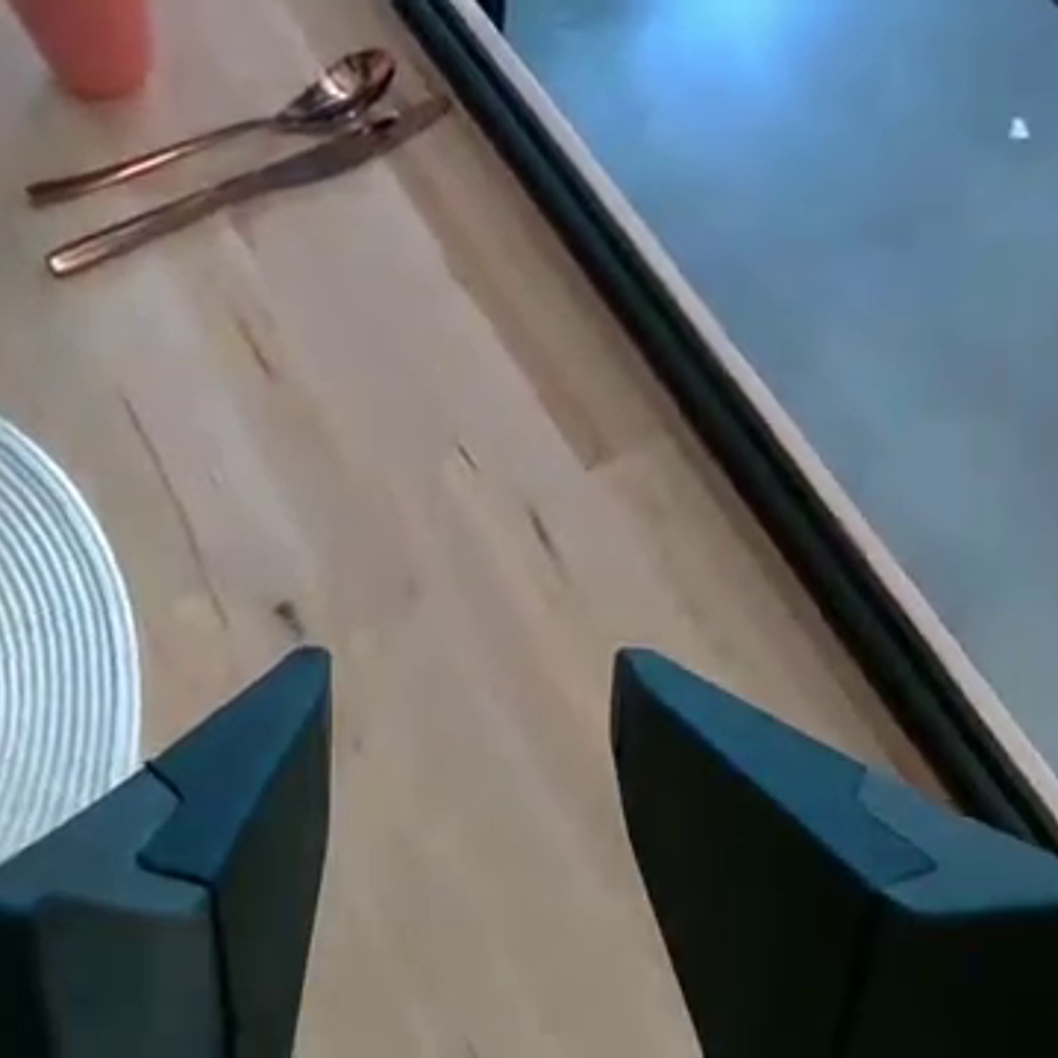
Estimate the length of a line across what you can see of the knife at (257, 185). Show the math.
Real size ≈ 22.9 cm
Opposite edges: (50, 271), (450, 107)
Size in pixels = √((450 - 50)² + (271 - 107)²) = 432 px
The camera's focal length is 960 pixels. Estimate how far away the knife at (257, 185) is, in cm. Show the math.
Distance from the camera = focal length · real size / size in pixels = 960 · 22.9 / 432 = 50.9 cm
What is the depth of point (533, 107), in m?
0.50
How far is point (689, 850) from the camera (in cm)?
8.5
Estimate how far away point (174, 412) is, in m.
0.45
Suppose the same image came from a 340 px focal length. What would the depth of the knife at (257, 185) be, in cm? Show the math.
Distance from the camera = focal length · real size / size in pixels = 340 · 22.9 / 432 = 18.0 cm
